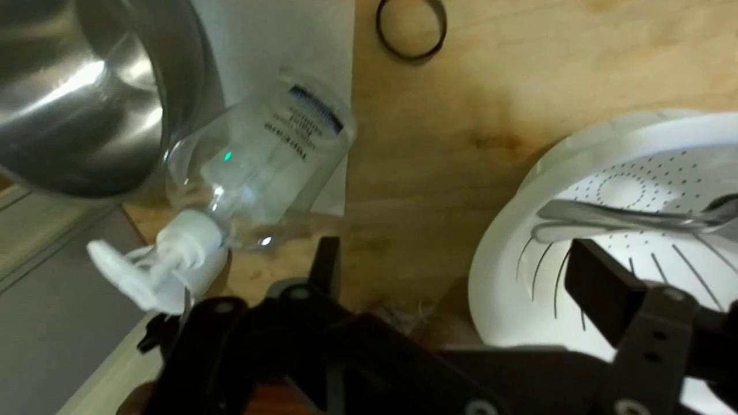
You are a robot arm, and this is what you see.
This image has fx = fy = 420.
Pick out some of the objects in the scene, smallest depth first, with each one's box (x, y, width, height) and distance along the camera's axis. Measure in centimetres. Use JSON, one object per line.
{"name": "clear plastic pump bottle", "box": [88, 70, 268, 244], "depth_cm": 29.7}
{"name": "white plastic colander", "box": [469, 110, 269, 304], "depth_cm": 35.6}
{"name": "metal utensil", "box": [533, 195, 205, 48], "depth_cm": 38.0}
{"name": "white paper sheet", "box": [191, 0, 164, 216], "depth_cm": 40.8}
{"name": "stainless steel pot", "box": [0, 0, 204, 198], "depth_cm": 44.6}

